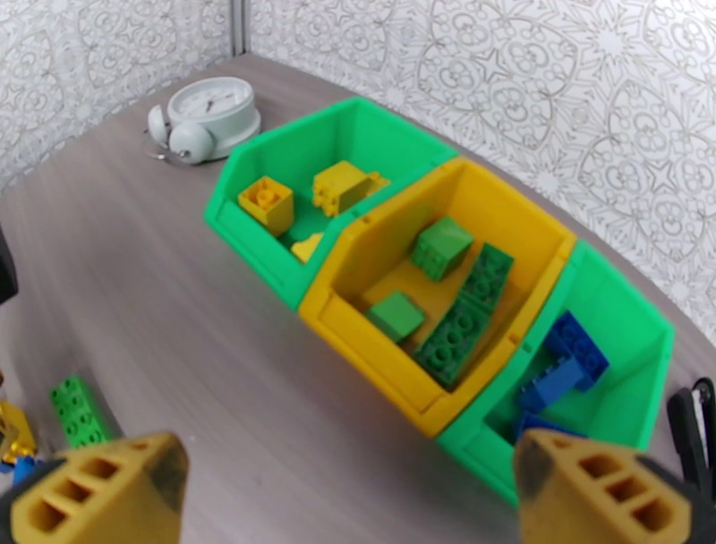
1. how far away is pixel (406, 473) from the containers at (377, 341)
Close to 9.3 centimeters.
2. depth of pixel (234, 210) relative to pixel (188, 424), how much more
Approximately 5.5 centimeters.
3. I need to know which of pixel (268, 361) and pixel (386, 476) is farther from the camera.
Pixel (268, 361), it's more distant.
